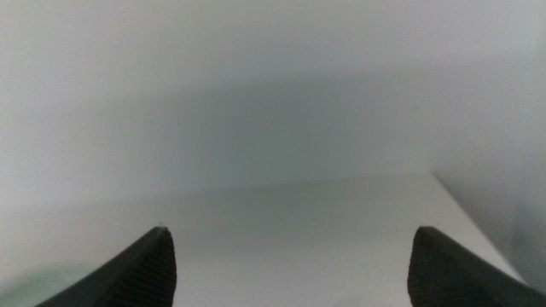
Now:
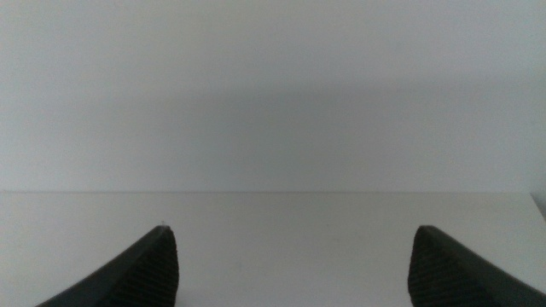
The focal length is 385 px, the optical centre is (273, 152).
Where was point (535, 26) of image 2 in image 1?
[406, 24]
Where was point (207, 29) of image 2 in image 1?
[154, 40]
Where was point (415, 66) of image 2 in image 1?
[323, 62]
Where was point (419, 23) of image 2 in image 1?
[321, 28]
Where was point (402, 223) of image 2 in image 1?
[329, 197]
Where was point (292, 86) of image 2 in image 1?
[227, 85]
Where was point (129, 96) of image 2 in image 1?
[84, 104]
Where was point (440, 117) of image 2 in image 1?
[350, 104]
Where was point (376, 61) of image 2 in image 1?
[293, 60]
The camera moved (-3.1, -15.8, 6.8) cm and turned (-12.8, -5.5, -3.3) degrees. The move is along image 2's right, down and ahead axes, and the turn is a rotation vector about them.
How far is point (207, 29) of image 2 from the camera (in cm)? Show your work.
In image 1: (154, 40)
Lens distortion: small
Corrected for the turn = (154, 40) rotated by (12.8, 5.5, 3.3) degrees = (194, -64)
Shift in y = -64 - 29 = -93 px
Pixels from centre = -64 - 152 = -216 px
Depth = (focal length · move down - pixels from centre · move ahead) / shift = (385 · (-15.8) - (-216) · 6.8) / (-93) = (-6083 - (-1468.8)) / (-93) = -4614.2 / (-93) = 49.6 cm
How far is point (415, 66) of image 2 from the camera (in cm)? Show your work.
In image 1: (323, 62)
Lens distortion: small
Corrected for the turn = (323, 62) rotated by (12.8, 5.5, 3.3) degrees = (375, -34)
Shift in y = -34 - 66 = -100 px
Pixels from centre = -34 - 152 = -186 px
Depth = (focal length · move down - pixels from centre · move ahead) / shift = (385 · (-15.8) - (-186) · 6.8) / (-100) = (-6083 - (-1264.8)) / (-100) = -4818.2 / (-100) = 48.2 cm
